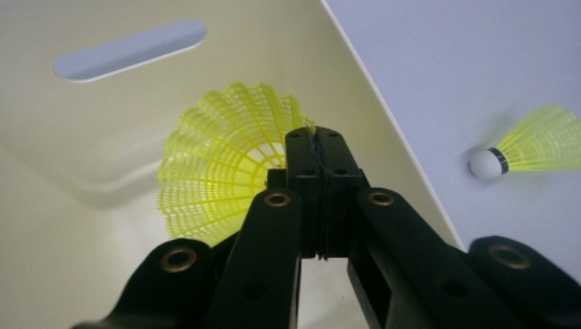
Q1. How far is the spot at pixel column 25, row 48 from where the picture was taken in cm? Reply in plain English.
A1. Around 13.7 cm.

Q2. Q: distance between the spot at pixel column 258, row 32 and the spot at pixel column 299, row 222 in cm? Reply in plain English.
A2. Just about 15.2 cm.

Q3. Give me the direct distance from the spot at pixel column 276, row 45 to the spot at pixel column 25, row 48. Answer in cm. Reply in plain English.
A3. Close to 12.8 cm.

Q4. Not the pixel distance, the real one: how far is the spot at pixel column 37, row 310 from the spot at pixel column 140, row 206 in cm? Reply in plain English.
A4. Best guess: 9.8 cm.

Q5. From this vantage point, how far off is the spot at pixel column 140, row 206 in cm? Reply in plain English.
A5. Its depth is about 24.0 cm.

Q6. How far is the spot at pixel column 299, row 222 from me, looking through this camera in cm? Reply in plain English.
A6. I'd estimate 7.2 cm.

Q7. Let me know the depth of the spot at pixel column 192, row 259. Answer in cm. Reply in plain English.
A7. That's 6.2 cm.

